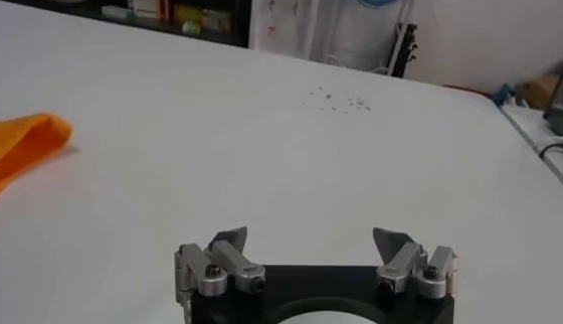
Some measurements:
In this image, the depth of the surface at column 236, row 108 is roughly 48.3 cm.
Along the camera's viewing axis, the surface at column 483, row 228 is 34.9 cm out.
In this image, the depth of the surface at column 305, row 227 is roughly 31.9 cm.
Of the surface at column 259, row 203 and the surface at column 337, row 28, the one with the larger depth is the surface at column 337, row 28.
